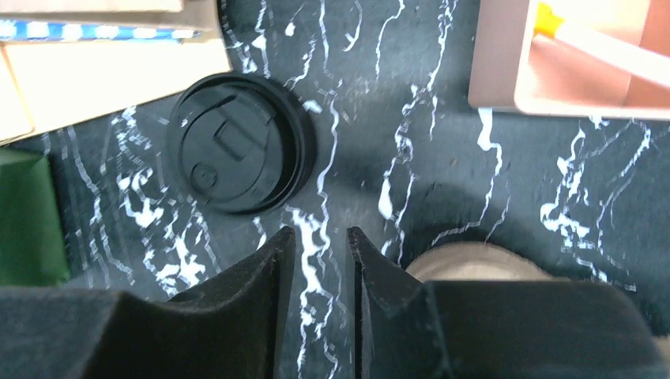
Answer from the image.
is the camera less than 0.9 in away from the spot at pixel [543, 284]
nope
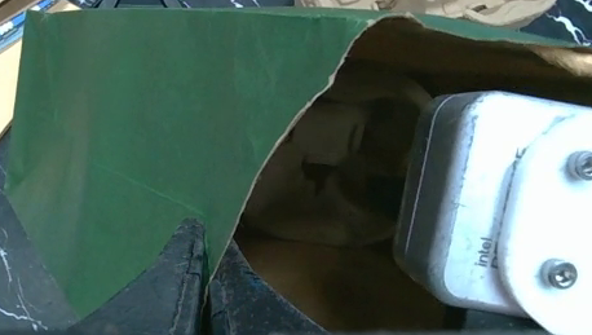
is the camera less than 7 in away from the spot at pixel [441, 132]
yep
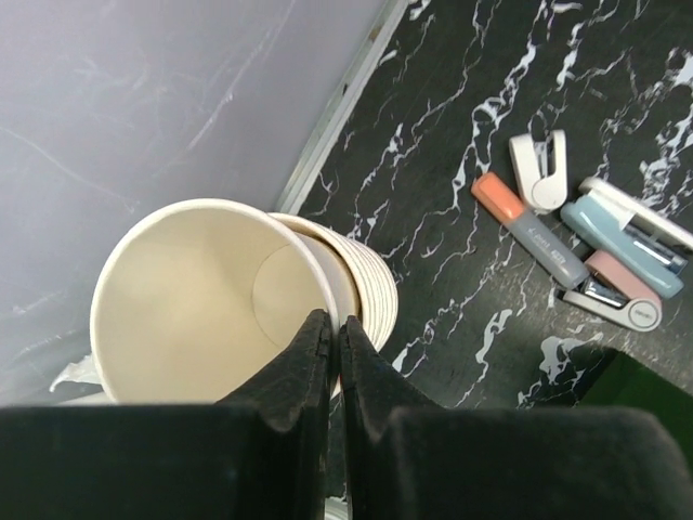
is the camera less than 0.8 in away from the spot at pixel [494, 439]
nope
